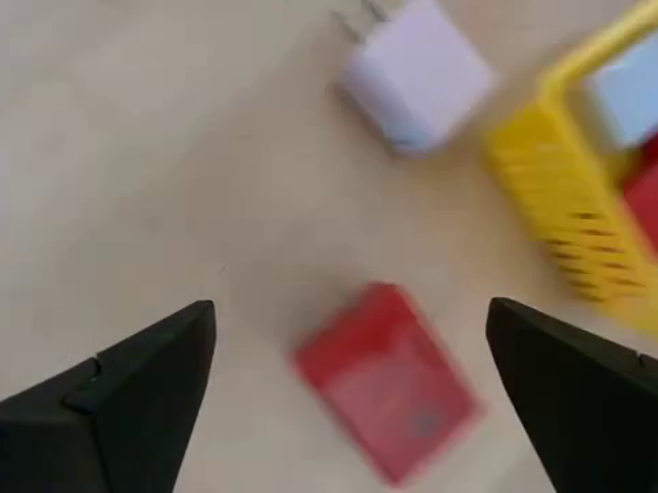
Input: Depth order question: does point (516, 97) come after point (237, 455) going away from the camera?
Output: yep
Input: Point (103, 251): more than 100 millimetres from the lens or not?
Output: yep
Input: Give me the range from the camera to the red block at (385, 380).
Output: 154 millimetres
